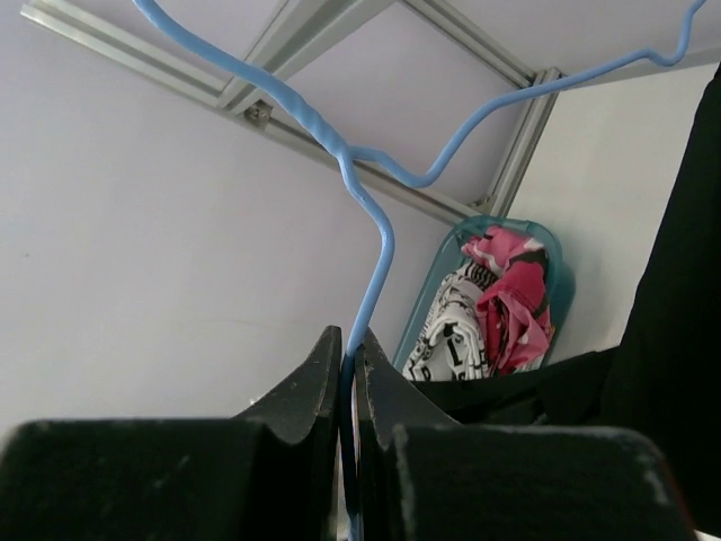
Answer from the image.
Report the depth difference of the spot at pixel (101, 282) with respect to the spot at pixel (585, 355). ~14.7 inches
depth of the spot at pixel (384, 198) ~28.6 inches
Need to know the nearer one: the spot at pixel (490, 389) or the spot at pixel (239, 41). the spot at pixel (490, 389)
